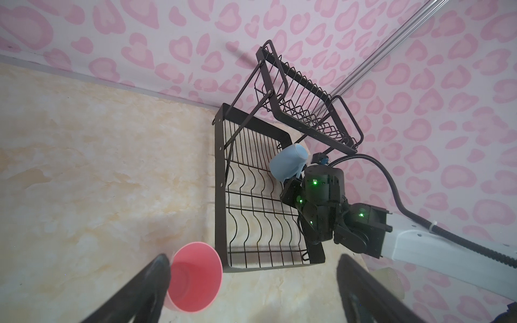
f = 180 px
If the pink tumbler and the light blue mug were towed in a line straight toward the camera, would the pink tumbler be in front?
yes
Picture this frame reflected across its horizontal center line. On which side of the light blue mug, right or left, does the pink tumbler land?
left
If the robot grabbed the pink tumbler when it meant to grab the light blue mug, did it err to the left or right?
left
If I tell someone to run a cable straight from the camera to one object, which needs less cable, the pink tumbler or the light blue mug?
the pink tumbler
